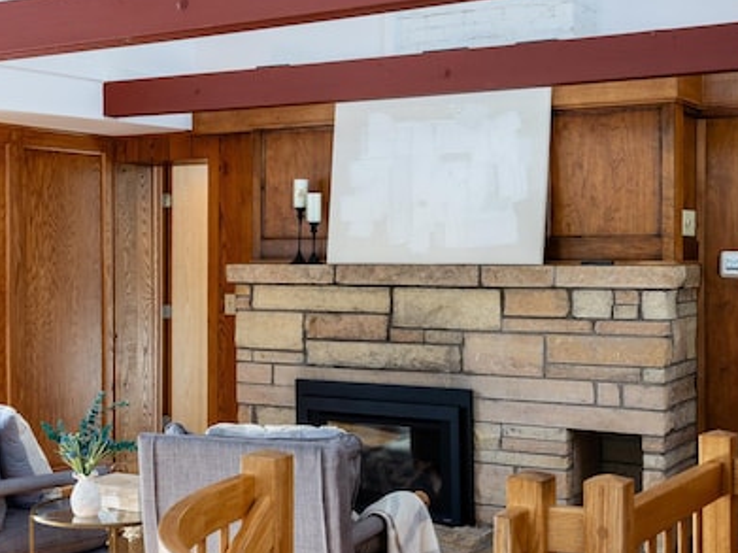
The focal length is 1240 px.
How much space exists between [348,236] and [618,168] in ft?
4.71

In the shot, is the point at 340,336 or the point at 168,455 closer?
the point at 168,455

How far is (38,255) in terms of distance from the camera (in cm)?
715

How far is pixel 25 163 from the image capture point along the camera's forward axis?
7061 mm

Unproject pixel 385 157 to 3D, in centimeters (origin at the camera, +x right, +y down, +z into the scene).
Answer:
(9, -61, 641)

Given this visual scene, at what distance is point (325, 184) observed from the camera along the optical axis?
6794 mm

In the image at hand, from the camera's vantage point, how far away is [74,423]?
7.39 m

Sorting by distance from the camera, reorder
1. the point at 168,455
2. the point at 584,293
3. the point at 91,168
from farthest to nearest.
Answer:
1. the point at 91,168
2. the point at 584,293
3. the point at 168,455

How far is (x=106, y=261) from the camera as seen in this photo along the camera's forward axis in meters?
7.60

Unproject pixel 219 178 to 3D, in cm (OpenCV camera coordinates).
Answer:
(-88, -58, 733)

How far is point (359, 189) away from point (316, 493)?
10.2 ft

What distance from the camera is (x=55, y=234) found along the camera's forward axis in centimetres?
727

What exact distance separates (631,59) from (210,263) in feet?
10.6

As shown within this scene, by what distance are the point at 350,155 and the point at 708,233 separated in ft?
6.08

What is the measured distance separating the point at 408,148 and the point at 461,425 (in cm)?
143

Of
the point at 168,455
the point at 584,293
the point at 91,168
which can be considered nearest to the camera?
the point at 168,455

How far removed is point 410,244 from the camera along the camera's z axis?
629 centimetres

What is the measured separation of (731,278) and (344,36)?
2.44m

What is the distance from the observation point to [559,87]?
19.7ft

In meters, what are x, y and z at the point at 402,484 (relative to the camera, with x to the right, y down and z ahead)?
(0.17, 1.06, 6.33)

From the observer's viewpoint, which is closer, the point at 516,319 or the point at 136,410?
the point at 516,319

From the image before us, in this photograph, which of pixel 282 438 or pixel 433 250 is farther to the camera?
pixel 433 250

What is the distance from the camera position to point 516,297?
5.96 m
